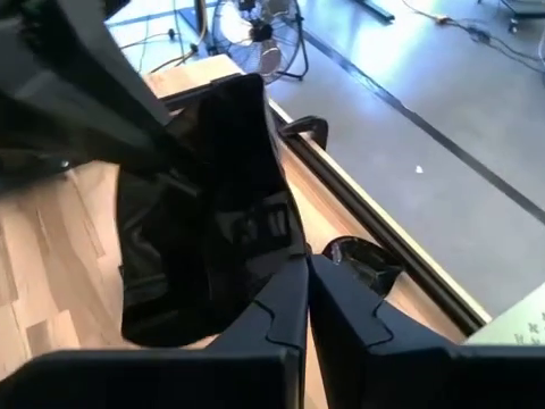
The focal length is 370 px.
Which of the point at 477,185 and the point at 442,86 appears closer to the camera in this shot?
the point at 477,185

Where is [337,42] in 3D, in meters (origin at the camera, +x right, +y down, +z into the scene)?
(0.471, -1.162, 2.631)

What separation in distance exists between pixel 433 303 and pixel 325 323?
0.398 metres

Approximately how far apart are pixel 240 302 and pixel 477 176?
1.957m

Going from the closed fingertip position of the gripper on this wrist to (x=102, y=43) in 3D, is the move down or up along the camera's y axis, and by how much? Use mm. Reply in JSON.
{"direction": "up", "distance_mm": 86}

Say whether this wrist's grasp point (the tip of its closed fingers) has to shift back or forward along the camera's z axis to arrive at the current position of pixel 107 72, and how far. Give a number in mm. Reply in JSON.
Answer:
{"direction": "forward", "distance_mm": 41}

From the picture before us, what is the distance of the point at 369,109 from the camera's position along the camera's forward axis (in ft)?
6.978

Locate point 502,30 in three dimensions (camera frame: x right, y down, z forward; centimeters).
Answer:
(179.7, -136.1, 282.3)

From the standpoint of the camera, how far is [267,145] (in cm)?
14.0

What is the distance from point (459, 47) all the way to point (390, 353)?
3.154 m

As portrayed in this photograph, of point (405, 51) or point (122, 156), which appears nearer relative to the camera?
point (122, 156)

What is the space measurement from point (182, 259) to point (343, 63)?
2.538 metres

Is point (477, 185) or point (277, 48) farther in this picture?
point (277, 48)

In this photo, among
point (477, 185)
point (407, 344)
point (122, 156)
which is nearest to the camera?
point (407, 344)

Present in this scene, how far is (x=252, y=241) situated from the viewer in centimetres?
14.7

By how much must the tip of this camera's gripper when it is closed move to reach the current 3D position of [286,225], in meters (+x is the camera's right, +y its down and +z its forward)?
(-0.006, -0.011, 0.031)

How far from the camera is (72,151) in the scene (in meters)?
0.158

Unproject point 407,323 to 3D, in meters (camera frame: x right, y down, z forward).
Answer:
(0.024, 0.021, 0.064)

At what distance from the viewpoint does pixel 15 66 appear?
12.8 cm

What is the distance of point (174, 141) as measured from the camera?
15.4cm

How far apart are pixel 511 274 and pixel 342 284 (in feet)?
5.540

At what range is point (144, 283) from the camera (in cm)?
16.9

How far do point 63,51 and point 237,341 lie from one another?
5.86 inches

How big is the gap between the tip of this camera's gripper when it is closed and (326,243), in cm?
37.3

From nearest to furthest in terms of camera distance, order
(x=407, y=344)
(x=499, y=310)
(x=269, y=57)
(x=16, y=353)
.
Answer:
(x=407, y=344), (x=16, y=353), (x=499, y=310), (x=269, y=57)

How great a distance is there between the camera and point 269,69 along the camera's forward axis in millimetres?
2070

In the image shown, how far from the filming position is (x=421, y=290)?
1.431 feet
